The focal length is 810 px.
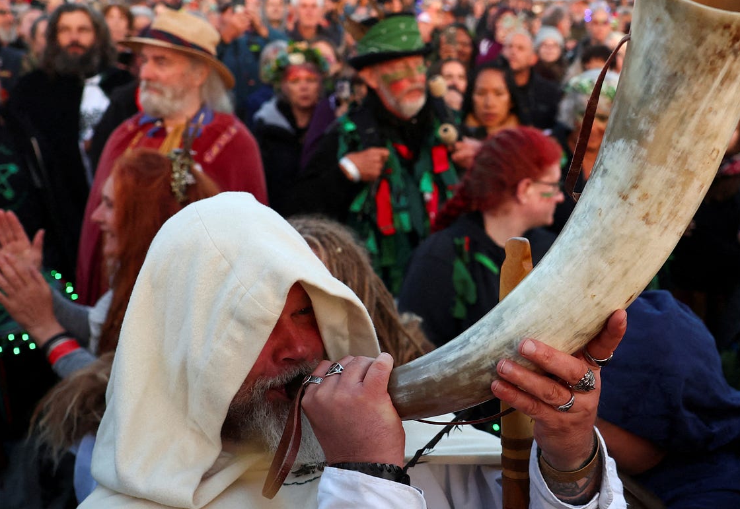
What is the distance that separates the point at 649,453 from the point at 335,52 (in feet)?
22.3

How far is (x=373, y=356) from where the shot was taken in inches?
66.2

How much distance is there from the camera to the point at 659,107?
1.03 meters

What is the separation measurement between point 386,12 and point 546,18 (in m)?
6.64

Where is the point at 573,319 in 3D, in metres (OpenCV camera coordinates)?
(0.29, 0.09, 1.16)

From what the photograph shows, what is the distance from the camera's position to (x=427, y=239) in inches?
131

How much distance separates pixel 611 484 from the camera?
157cm

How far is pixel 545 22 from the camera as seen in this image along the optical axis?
10.7m

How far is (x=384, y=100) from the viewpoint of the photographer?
14.6 ft

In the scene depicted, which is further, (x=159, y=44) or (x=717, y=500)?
(x=159, y=44)

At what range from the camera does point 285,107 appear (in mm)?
6008

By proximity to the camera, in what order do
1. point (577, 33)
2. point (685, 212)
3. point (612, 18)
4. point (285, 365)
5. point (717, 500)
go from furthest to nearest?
point (577, 33) > point (612, 18) > point (717, 500) > point (285, 365) > point (685, 212)

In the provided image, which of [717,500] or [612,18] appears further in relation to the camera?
[612,18]

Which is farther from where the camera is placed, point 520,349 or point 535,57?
point 535,57

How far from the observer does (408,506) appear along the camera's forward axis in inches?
52.1

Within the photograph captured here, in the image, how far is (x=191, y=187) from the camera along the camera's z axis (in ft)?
9.70

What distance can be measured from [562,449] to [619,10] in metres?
15.8

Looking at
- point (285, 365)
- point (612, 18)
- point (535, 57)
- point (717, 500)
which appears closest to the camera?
point (285, 365)

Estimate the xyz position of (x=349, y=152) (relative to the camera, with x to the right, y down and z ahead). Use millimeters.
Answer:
(-109, -552, 4346)

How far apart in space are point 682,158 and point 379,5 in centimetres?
432

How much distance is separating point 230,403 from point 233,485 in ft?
0.62

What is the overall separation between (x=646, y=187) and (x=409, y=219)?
3.24 m

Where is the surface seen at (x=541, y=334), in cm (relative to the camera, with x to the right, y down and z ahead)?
(25, 12, 118)
